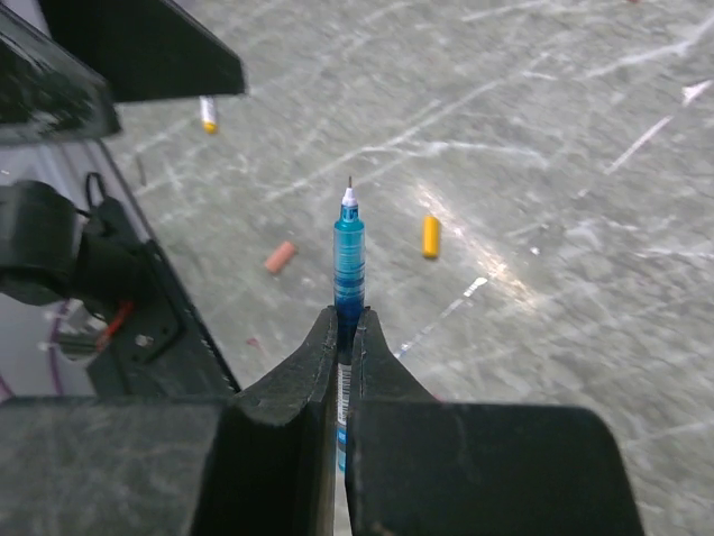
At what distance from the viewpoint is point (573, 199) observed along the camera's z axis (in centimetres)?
32.3

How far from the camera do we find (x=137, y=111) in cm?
53.2

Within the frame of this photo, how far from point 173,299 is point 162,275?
0.031m

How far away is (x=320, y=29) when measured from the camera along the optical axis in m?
0.459

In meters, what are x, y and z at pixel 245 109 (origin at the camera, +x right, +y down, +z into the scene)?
(-0.118, -0.168, 0.468)

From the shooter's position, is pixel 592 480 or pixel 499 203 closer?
pixel 592 480

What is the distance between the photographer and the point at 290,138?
0.435m

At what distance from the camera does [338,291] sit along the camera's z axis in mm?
137

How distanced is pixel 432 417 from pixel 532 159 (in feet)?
1.147

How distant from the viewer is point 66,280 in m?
0.361

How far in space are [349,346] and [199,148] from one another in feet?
1.419

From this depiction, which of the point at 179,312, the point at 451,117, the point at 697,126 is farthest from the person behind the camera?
the point at 179,312

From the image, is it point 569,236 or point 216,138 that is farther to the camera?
point 216,138

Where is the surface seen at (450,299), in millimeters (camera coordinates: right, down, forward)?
(72, 24, 337)

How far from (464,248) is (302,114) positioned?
21.6 centimetres

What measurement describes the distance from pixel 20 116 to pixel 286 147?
0.342m

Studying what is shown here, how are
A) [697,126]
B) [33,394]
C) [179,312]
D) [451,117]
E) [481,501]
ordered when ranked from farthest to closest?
[33,394] → [179,312] → [451,117] → [697,126] → [481,501]

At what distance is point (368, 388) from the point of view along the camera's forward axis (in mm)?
82

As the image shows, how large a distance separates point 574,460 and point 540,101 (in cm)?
37.8

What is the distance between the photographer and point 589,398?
28.6 centimetres

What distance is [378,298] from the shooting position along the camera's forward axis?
0.358m

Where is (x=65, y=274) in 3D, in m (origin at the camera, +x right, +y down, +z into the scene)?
(-0.233, 0.005, 0.354)

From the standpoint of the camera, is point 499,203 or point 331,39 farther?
point 331,39
